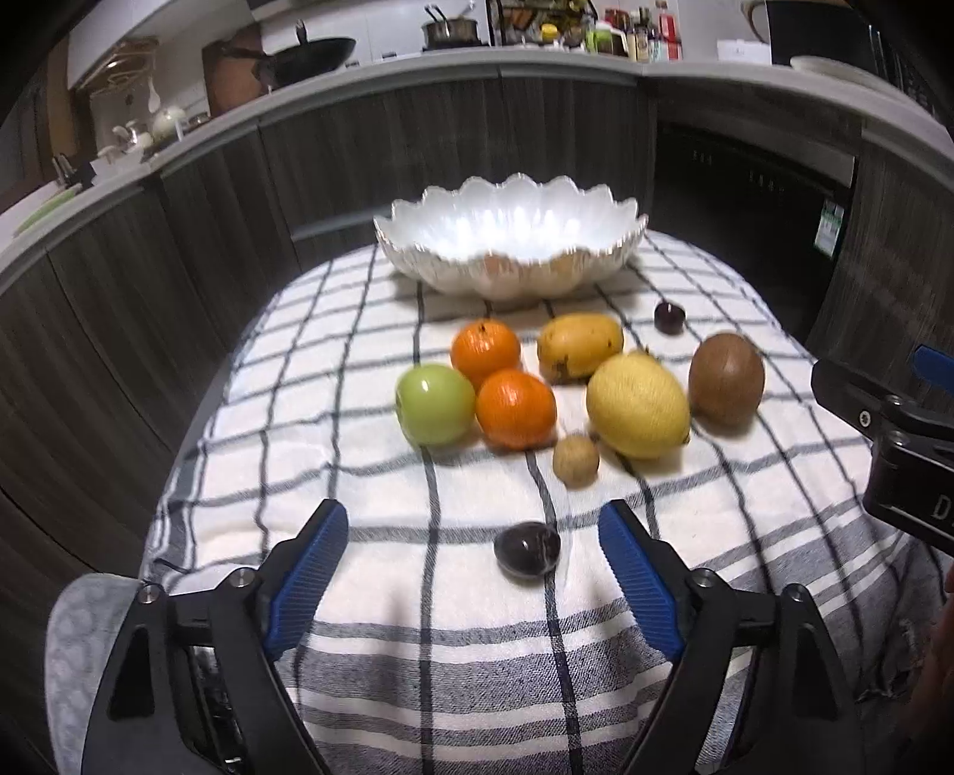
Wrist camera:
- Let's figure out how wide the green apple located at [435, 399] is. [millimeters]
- approx. 43 millimeters
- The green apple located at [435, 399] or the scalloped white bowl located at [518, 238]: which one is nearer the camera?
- the green apple
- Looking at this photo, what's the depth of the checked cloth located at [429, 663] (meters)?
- approx. 0.131 meters
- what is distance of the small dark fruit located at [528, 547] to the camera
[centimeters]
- approx. 14.8 centimeters
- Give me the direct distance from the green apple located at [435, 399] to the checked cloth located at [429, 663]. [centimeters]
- approx. 13.2 centimeters
